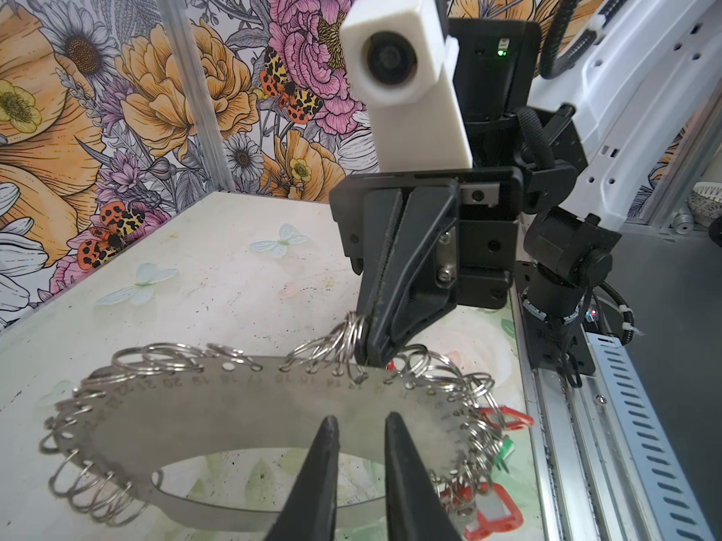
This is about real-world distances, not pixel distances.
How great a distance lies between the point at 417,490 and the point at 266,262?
1.723ft

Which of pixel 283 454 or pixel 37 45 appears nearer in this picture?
pixel 283 454

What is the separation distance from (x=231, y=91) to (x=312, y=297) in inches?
21.39

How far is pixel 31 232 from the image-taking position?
48.8cm

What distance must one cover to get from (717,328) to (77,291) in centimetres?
95.5

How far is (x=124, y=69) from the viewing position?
0.58 meters

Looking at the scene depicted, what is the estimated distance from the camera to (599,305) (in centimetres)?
44.5

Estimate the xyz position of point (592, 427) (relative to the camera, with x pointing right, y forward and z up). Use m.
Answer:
(0.242, 0.321, -0.152)

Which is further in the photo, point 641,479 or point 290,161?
point 290,161

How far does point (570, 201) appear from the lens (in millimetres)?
333

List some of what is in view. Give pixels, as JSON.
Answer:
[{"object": "keyring", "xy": [221, 411]}, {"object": "green tag", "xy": [505, 450]}]

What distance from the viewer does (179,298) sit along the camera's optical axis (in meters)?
0.49

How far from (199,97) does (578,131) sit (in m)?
0.80

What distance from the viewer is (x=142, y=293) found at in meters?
0.50

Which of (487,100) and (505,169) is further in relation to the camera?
(487,100)

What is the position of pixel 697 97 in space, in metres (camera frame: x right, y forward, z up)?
(0.305, 0.268, 0.146)

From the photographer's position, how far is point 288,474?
29.7cm

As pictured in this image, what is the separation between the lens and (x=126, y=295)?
499mm
